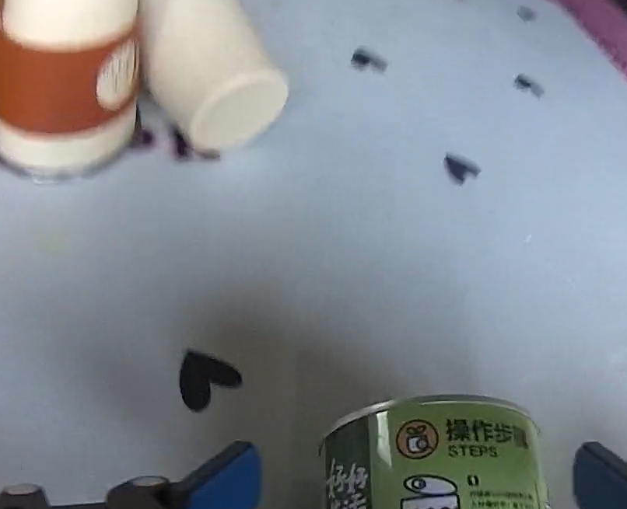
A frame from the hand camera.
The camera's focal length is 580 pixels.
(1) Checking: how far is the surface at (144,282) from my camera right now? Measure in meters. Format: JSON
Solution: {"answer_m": 0.235}
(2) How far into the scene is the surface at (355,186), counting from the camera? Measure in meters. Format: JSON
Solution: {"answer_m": 0.311}
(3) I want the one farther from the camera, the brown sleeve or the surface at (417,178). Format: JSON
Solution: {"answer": "surface at (417,178)"}
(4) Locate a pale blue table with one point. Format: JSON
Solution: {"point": [497, 255]}
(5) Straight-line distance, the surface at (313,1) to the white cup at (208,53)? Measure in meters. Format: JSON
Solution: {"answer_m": 0.220}
